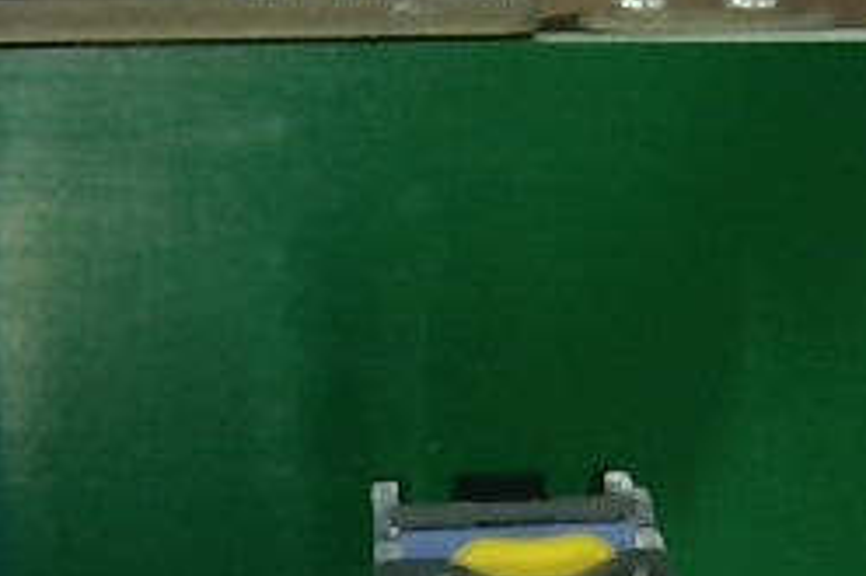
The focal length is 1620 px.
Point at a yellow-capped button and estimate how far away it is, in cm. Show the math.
Pixel: (522, 563)
Endpoints: (455, 560), (612, 560)
Size in pixels = 612 - 455 = 157 px
Actual size: about 1.4 cm
Distance from the camera = focal length * actual size / size in pixels = 1620 * 1.4 / 157 = 14.4 cm
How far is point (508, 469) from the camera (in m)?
0.212
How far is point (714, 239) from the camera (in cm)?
21.1
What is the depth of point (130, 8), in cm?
20.1
